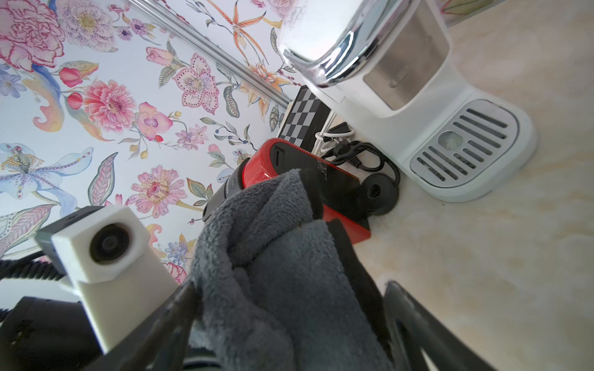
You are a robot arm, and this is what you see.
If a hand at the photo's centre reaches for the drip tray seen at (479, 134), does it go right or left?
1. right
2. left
1
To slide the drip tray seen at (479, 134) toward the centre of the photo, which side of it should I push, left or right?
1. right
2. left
1
